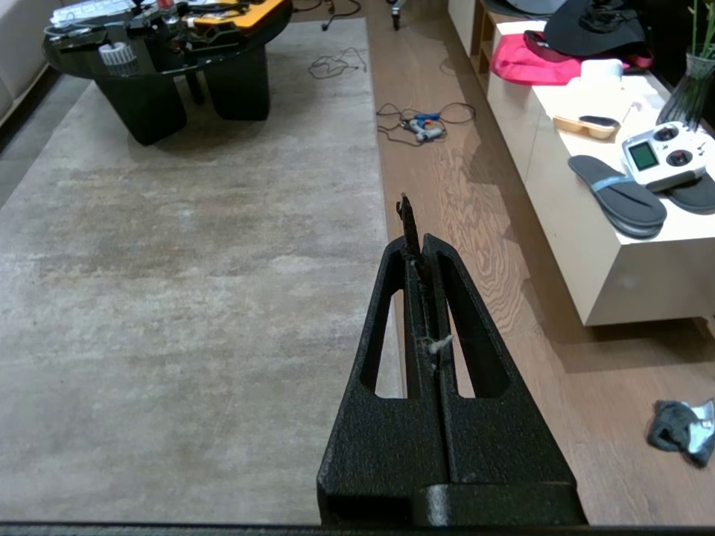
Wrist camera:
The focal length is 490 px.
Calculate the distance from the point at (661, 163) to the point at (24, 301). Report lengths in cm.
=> Just about 177.7cm.
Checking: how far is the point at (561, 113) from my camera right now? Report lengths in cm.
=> It's about 121.5cm away.
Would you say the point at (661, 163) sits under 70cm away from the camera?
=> no
